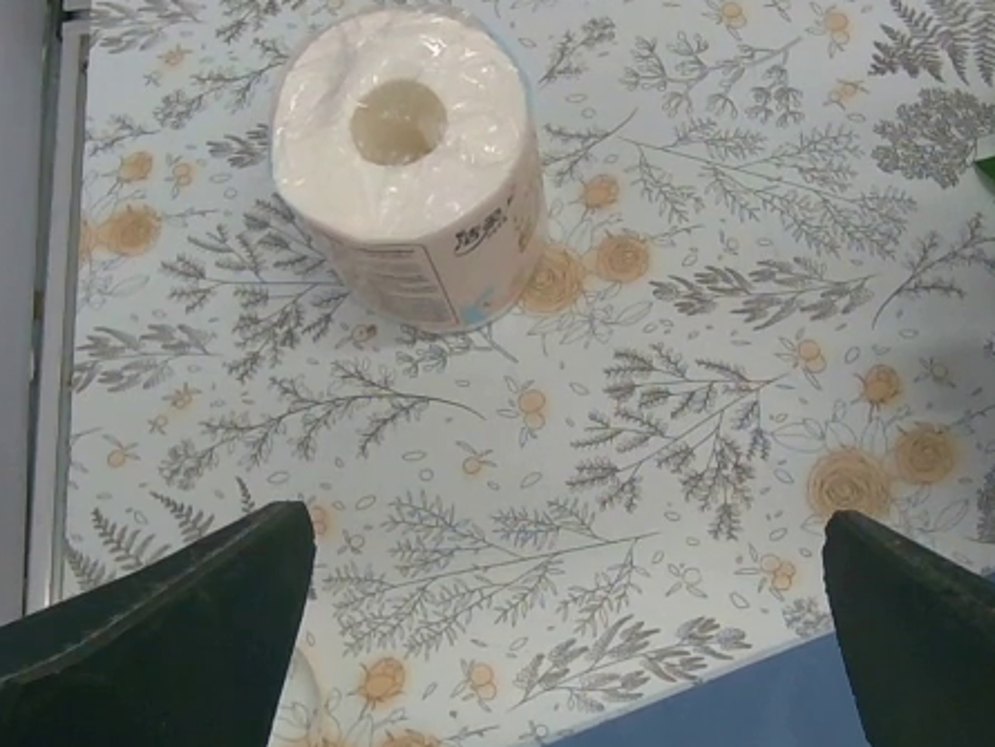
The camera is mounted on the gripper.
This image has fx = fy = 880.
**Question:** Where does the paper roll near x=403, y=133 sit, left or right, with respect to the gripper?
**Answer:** Left

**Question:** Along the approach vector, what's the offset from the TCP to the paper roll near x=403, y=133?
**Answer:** 23.8 centimetres

